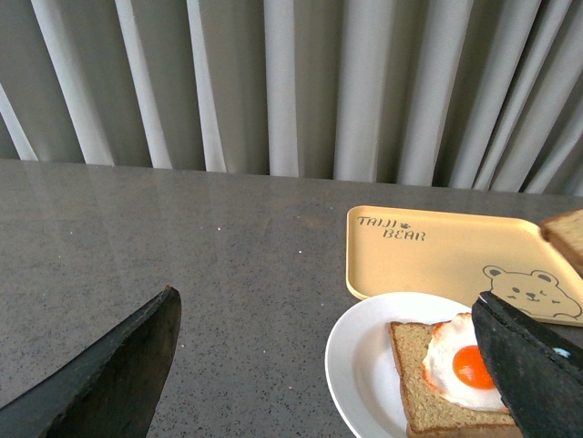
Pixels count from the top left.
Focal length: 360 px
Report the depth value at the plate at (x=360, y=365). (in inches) 13.8 in.
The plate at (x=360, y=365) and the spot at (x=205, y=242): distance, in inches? The distance is about 11.6 in.
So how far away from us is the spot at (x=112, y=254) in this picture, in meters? I'd estimate 0.518 m.
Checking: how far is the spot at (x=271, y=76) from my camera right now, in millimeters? 627 mm.
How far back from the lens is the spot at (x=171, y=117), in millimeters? About 694 mm.
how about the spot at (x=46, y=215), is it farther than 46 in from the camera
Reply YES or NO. NO
